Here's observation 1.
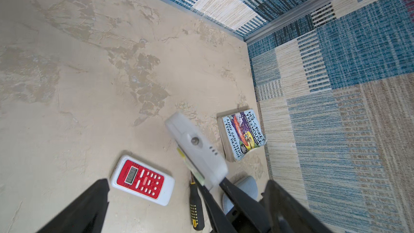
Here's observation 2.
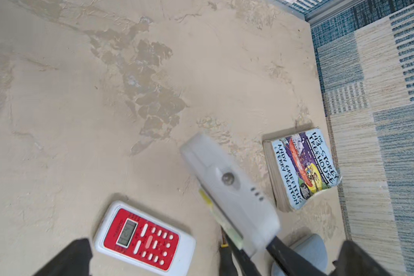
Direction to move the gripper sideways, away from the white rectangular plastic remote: right.
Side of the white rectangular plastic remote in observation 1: left.
